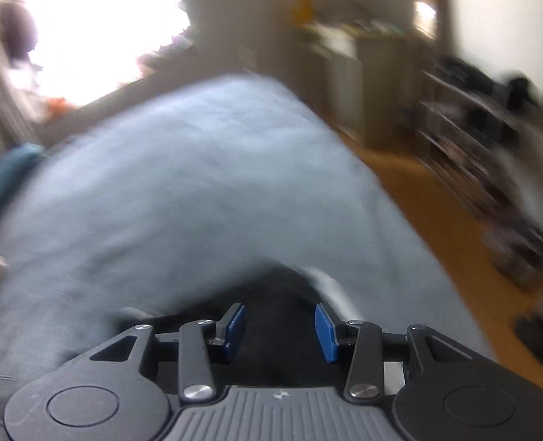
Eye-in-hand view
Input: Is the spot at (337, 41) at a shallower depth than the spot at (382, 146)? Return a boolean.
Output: true
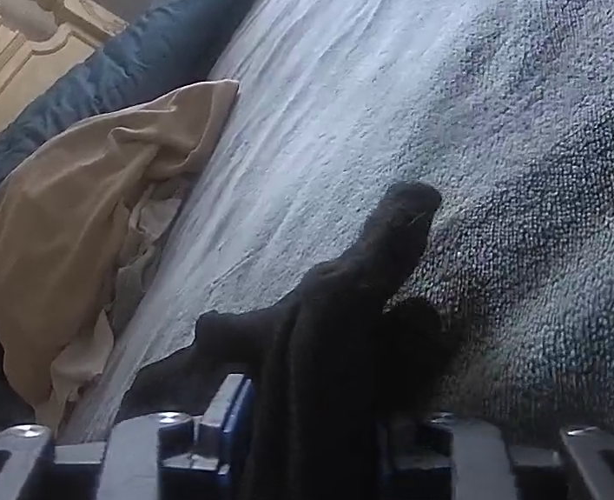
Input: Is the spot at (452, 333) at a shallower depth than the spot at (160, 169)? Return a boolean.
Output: true
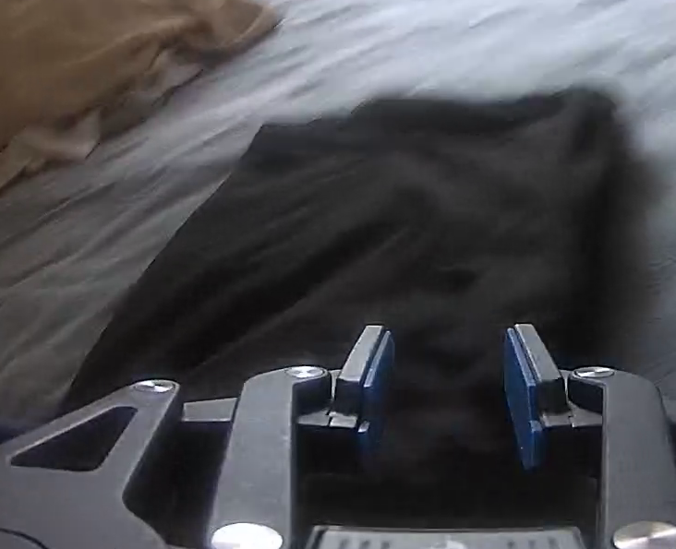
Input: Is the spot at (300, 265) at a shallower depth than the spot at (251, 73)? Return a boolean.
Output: true
